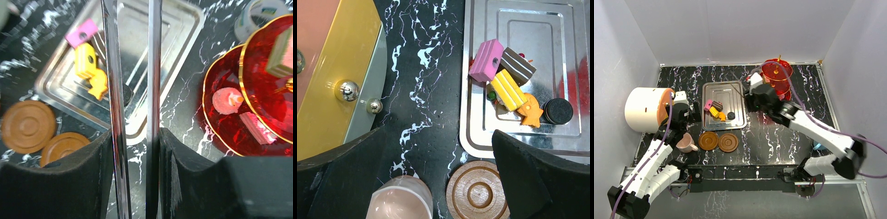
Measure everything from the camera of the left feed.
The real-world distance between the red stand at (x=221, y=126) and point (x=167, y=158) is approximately 323 millimetres.
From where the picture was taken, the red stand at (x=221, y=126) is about 379 millimetres away.
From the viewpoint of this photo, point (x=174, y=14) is 429 millimetres away.
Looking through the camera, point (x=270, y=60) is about 275 millimetres away.
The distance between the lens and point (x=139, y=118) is 386 millimetres.
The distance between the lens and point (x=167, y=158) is 91 millimetres.
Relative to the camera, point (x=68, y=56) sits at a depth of 412 millimetres.
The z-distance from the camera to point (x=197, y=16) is 420 millimetres.
